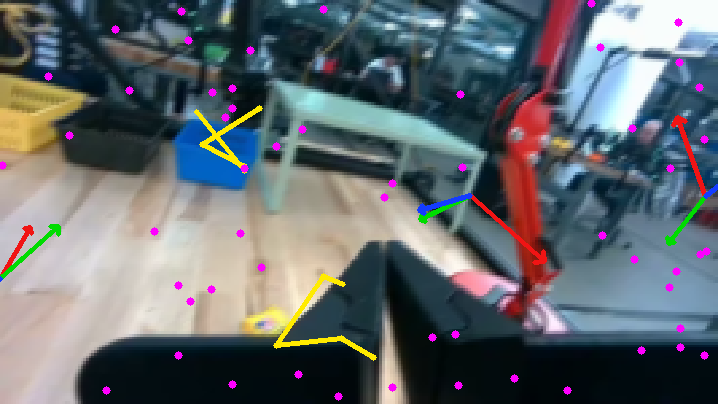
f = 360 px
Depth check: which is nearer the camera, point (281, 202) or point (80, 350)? Point (80, 350).
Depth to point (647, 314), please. 250.9 centimeters.
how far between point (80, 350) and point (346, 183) 51.7 centimeters.
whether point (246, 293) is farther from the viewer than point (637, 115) No.
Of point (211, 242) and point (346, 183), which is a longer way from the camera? Point (346, 183).
